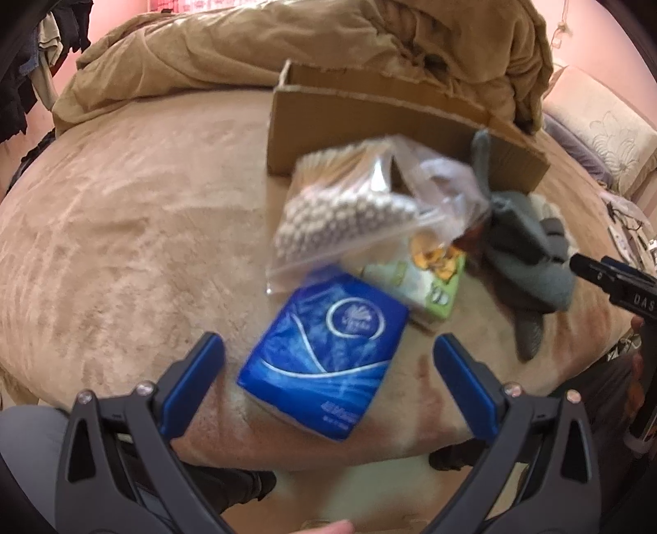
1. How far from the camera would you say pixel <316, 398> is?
94 mm
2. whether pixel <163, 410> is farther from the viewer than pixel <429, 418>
nope
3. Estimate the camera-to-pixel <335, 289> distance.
118 mm
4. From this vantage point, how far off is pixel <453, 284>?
121 mm
